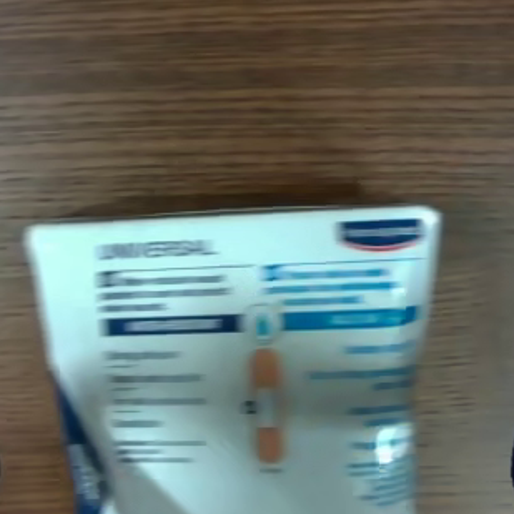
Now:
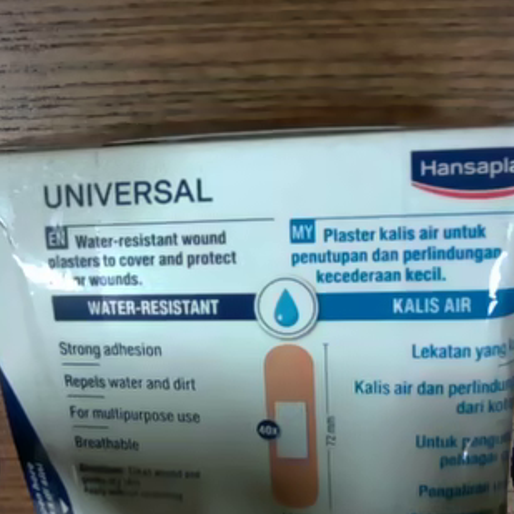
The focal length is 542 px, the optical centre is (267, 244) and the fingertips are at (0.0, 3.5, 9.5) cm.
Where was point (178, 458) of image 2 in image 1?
[189, 431]
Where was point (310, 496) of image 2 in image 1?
[280, 454]
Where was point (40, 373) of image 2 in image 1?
[92, 374]
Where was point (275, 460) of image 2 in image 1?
[256, 429]
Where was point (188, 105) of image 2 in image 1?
[184, 183]
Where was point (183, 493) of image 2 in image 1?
[193, 457]
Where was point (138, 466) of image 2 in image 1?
[161, 439]
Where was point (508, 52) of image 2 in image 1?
[411, 147]
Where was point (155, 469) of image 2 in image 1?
[173, 441]
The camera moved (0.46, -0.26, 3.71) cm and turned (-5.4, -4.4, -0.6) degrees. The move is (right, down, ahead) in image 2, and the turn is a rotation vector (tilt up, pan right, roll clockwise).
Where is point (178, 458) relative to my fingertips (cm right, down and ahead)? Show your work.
Match in image 1: (189, 431)
Lens distortion: small
Without the rotation = (189, 431) rotated by (5.4, 4.4, 0.6) degrees = (231, 374)
Parallax in y = 374 − 458 = -84 px
Pixels from centre = 374 − 244 = 130 px
Depth = (focal length × move down − pixels from centre × move ahead) ÷ parallax = (542 × (-0.26) − 130 × 3.71) ÷ (-84) = (-140.92 − 482.3) ÷ (-84) = -623.22 ÷ (-84) = 7.4 cm
Right of the camera = (x − centre x) × depth ÷ focal length = (178 − 267) × 7.4 ÷ 542 = -1.2 cm
Down from the camera = (y − centre y) × depth ÷ focal length = (458 − 244) × 7.4 ÷ 542 = 2.9 cm
Offset = (right, down, depth) − fingertips = (-1.2, 2.9, 7.4) − (0.0, 3.5, 9.5) = (-1.2, -0.6, -2.1) cm
Between the fingers? maybe
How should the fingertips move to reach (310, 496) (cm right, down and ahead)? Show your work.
Match in image 1: (280, 454)
Lens distortion: small
Without the rotation = (280, 454) rotated by (5.4, 4.4, 0.6) degrees = (319, 398)
Parallax in y = 398 − 496 = -98 px
Pixels from centre = 398 − 244 = 154 px
Depth = (focal length × move down − pixels from centre × move ahead) ÷ parallax = (542 × (-0.26) − 154 × 3.71) ÷ (-98) = (-140.92 − 571.34) ÷ (-98) = -712.26 ÷ (-98) = 7.3 cm
Right of the camera = (x − centre x) × depth ÷ focal length = (310 − 267) × 7.3 ÷ 542 = 0.6 cm
Down from the camera = (y − centre y) × depth ÷ focal length = (496 − 244) × 7.3 ÷ 542 = 3.4 cm
Offset = (right, down, depth) − fingertips = (0.6, 3.4, 7.3) − (0.0, 3.5, 9.5) = (0.6, -0.1, -2.2) cm
Between the fingers? yes
